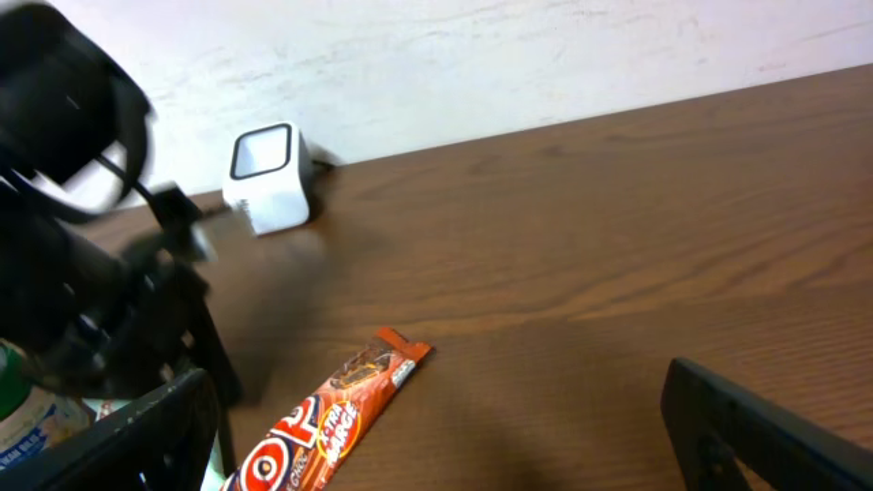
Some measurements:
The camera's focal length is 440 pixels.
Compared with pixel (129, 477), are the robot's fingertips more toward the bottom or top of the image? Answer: The robot's fingertips are nearer the top of the image than pixel (129, 477).
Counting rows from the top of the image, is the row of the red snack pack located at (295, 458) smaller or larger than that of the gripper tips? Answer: The row number is larger for the red snack pack located at (295, 458).
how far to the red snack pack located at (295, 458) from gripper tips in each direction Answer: In the tool frame, the red snack pack is offset from the fingertips by 7.8 cm to the left, 14.2 cm down and 10.2 cm forward.
